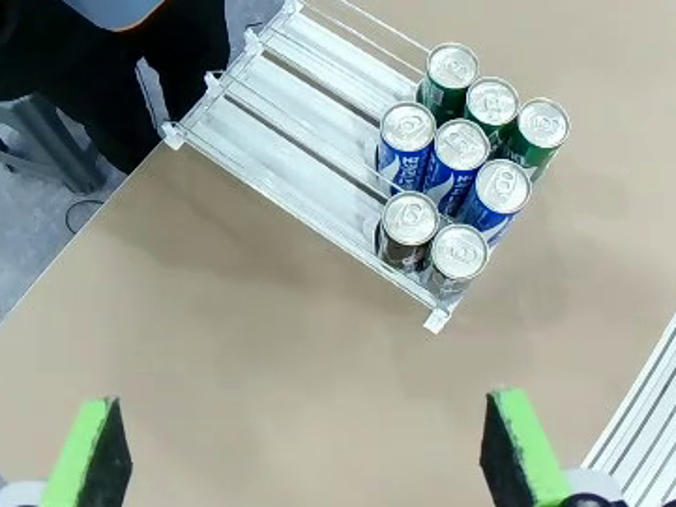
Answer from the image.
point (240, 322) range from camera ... 70.9 centimeters.
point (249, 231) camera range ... 73.3 centimeters.
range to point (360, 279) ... 71.9 centimeters.
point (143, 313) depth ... 71.1 centimeters.
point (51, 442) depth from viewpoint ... 67.4 centimeters.
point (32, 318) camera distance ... 70.9 centimeters.
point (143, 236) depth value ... 73.3 centimeters.
